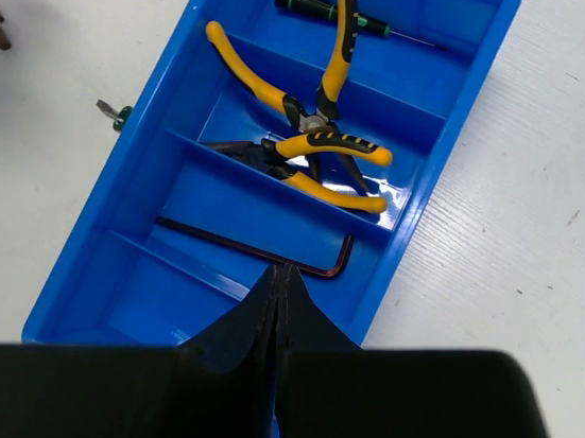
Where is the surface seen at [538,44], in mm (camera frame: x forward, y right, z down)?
(326, 195, -139)

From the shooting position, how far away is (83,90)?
1.262ft

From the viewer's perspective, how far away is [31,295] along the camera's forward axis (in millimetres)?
366

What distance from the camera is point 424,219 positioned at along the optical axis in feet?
1.06

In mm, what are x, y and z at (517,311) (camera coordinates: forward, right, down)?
(301, 167, 69)

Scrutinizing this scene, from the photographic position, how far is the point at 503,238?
0.31 metres

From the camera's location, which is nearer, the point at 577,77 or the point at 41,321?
the point at 41,321

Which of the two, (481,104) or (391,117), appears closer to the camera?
(391,117)

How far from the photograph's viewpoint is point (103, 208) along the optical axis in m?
0.28

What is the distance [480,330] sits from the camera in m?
0.30

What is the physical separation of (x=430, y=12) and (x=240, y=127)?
0.557ft

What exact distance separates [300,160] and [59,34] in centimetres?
26.7

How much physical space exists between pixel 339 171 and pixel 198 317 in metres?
0.16

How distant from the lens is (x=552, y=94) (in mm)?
319

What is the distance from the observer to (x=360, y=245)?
1.049 feet

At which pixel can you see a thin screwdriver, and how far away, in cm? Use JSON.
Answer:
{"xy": [316, 6], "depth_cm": 34.3}

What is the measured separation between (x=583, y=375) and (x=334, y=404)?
0.34 meters
